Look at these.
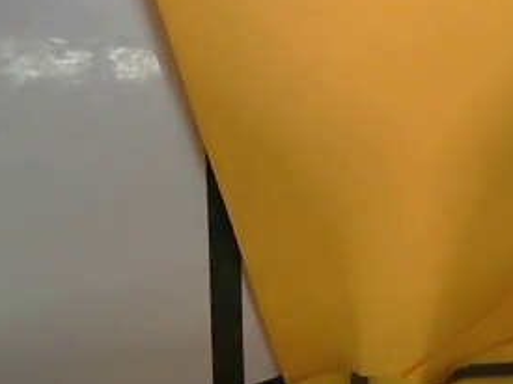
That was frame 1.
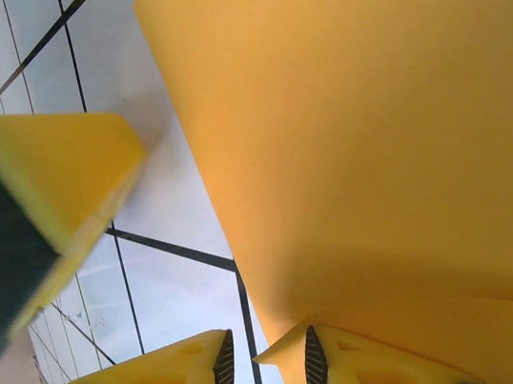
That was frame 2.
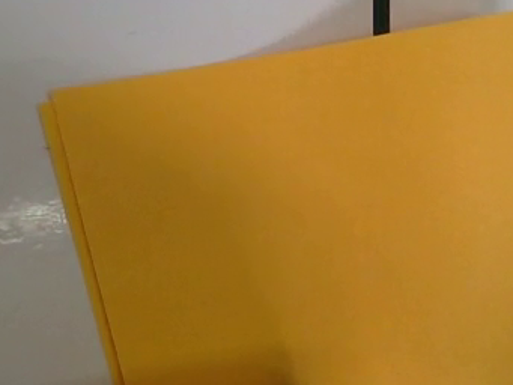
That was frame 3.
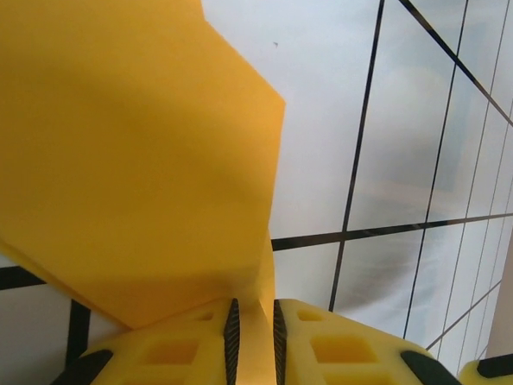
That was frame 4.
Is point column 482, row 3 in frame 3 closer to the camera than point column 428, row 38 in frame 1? No.
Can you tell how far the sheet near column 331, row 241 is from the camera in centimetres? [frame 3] 9.6cm.
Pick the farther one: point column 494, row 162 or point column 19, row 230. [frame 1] Point column 494, row 162.
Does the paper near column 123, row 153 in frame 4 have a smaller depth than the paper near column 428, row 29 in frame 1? Yes.
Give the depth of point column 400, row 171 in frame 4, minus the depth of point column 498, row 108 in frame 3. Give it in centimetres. 5.6cm.
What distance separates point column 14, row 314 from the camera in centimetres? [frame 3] 7.2cm.
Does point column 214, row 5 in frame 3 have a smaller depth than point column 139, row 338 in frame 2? Yes.
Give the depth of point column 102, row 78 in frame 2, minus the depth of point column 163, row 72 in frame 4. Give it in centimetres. 8.6cm.
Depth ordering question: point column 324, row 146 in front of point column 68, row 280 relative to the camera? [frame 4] No.
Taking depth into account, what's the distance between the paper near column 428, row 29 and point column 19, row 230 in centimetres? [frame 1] 5.3cm.
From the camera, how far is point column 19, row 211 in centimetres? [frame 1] 7.1cm.
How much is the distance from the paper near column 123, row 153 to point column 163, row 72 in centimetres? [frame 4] 1.8cm.
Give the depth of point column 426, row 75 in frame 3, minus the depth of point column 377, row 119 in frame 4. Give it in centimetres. -3.9cm.
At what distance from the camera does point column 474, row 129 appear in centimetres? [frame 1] 9.7cm.
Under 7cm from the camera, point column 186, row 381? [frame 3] No.
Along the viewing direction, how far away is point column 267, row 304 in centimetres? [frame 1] 8.8cm.
